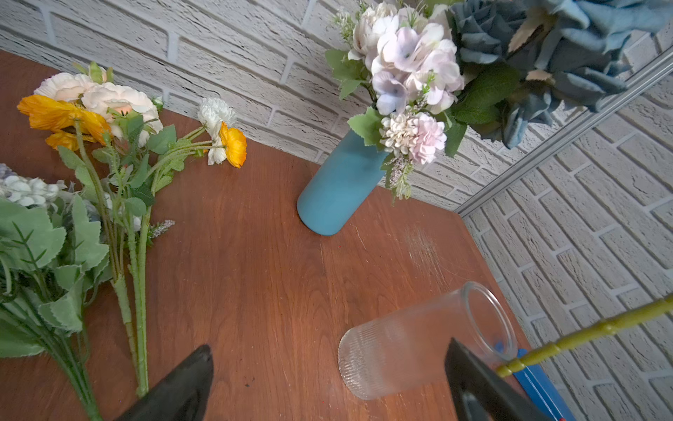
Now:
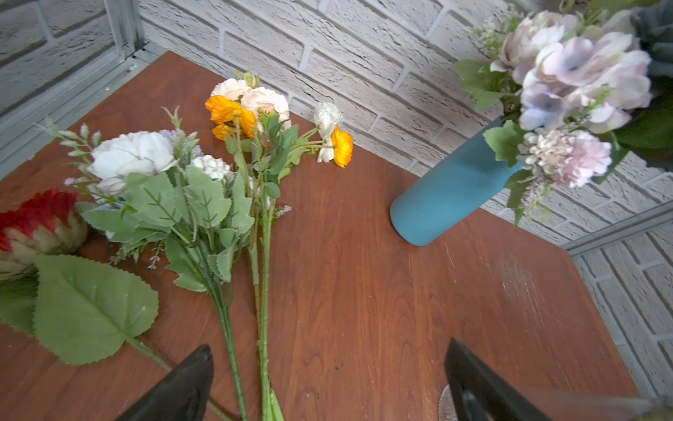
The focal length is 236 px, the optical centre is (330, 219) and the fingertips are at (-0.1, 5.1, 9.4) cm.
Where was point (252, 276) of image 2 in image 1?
[121, 314]
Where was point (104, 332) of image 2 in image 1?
out of view
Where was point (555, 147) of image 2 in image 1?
[404, 129]
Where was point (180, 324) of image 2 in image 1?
[11, 404]
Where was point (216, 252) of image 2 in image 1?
[52, 299]
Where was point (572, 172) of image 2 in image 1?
[420, 151]
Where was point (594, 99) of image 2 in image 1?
[425, 84]
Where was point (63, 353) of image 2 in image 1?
out of view
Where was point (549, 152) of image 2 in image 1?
[401, 134]
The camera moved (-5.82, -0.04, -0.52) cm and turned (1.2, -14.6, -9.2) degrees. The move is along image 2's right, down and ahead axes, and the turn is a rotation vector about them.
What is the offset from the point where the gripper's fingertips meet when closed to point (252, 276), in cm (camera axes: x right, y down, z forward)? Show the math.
Match in image 1: (121, 314)
Lens distortion: small
Corrected for the turn = (121, 314) rotated by (-1.2, 14.6, 9.2) degrees = (199, 279)
Parallax in x = 199 - 252 = -53 px
Pixels from centre = 199 - 330 = -131 px
Depth = (focal length * move right - pixels from centre * move ahead) / parallax = (236 * (-5.82) - (-131) * (-0.52)) / (-53) = (-1373.52 - 68.12) / (-53) = -1441.64 / (-53) = 27.2 cm
Right of the camera ≈ -9.0 cm
Down from the camera ≈ 6.1 cm
From the fingertips = (right, down, depth) - fingertips = (-9.0, 6.1, 27.2) - (-0.1, 5.1, 9.4) = (-8.9, 1.0, 17.8) cm
Would the fingertips close on that exact spot? no
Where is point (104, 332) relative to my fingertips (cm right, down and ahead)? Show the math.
Match in image 1: out of view, so can't triangulate
Depth by eye ≈ 20.2 cm
Right of the camera ≈ -19.4 cm
Down from the camera ≈ 9.0 cm
From the fingertips = (right, down, depth) - fingertips = (-19.4, 9.0, 20.2) - (-0.1, 5.1, 9.4) = (-19.3, 3.9, 10.8) cm
Would the fingertips close on that exact spot? no
